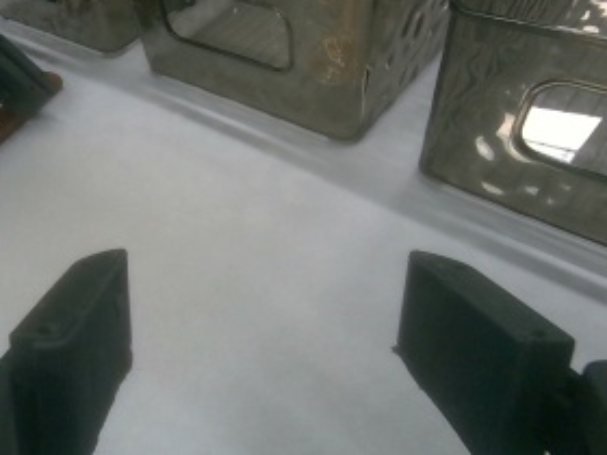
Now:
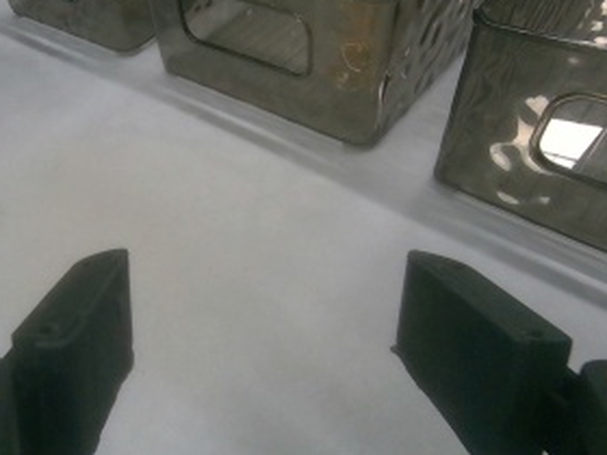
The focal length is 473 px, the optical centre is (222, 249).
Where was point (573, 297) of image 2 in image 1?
[561, 287]
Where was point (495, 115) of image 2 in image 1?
[479, 106]
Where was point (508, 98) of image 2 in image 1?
[492, 88]
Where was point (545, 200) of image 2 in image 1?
[530, 190]
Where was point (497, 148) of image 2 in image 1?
[481, 139]
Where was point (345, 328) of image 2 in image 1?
[332, 324]
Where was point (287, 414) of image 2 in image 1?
[273, 412]
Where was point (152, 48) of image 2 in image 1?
[137, 48]
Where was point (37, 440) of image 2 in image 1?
on the gripper
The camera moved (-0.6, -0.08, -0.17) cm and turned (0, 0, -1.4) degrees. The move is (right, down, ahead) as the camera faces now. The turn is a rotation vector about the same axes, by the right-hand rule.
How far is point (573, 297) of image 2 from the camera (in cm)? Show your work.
Match in image 1: (561, 287)
Lens distortion: small
Without the rotation = (561, 287) rotated by (0, 0, 1.4) degrees = (560, 295)
Parallax in x = 560 − 573 = -13 px
Pixels from centre = 560 − 222 = 338 px
Depth = (focal length × move right − pixels from centre × move ahead) / parallax = (473 × (-0.6) − 338 × (-0.17)) / (-13) = (-283.8 − (-57.46)) / (-13) = -226.34 / (-13) = 17.4 cm
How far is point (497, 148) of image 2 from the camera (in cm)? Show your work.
Match in image 1: (481, 139)
Lens distortion: small
Without the rotation = (481, 139) rotated by (0, 0, 1.4) degrees = (484, 145)
Parallax in x = 484 − 497 = -13 px
Pixels from centre = 484 − 222 = 262 px
Depth = (focal length × move right − pixels from centre × move ahead) / parallax = (473 × (-0.6) − 262 × (-0.17)) / (-13) = (-283.8 − (-44.54)) / (-13) = -239.26 / (-13) = 18.4 cm
